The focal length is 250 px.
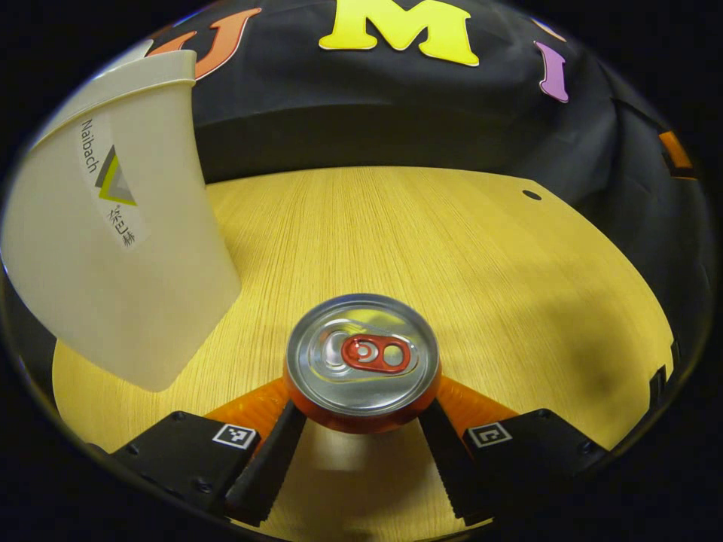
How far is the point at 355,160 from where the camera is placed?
453 mm

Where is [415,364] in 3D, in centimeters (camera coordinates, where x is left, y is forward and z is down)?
(-2.2, 8.9, 4.3)

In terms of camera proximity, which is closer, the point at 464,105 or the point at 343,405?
the point at 343,405

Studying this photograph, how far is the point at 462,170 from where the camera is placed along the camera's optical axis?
49.9 cm

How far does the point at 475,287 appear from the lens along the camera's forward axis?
22.2 centimetres

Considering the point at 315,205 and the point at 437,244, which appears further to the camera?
the point at 315,205

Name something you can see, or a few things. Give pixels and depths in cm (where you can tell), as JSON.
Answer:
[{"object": "orange pop can", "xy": [362, 354], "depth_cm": 9.0}, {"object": "white garbage bin", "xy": [112, 248]}]

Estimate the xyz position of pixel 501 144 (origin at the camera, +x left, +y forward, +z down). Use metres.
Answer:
(-0.327, 0.424, -0.345)

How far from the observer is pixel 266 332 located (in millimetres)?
185

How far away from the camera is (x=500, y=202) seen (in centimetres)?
38.5

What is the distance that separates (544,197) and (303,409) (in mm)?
653

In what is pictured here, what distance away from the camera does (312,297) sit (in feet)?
0.704

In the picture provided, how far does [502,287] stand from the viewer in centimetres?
22.0

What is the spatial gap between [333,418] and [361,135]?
499mm

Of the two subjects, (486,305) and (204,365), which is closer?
(204,365)

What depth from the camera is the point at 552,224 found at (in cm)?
34.6

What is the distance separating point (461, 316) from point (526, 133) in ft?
1.805

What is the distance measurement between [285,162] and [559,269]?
1.704 feet
